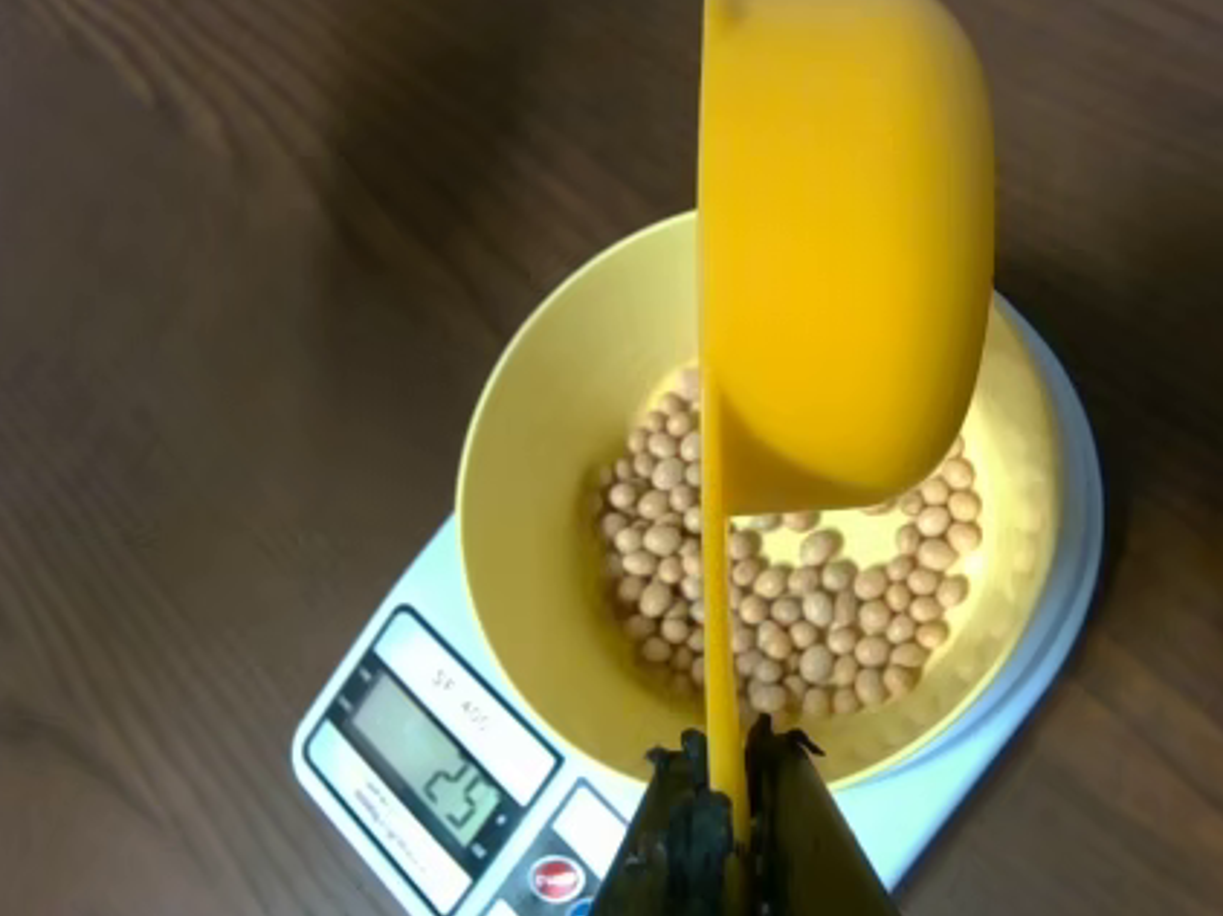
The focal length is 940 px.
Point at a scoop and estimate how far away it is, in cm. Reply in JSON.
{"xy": [847, 126], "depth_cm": 9.7}
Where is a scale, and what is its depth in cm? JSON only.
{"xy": [479, 815], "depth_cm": 24.7}
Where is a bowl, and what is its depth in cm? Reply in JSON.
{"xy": [604, 343], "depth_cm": 21.4}
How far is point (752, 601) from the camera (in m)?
0.209
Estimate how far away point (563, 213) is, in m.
0.315
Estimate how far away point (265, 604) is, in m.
0.305
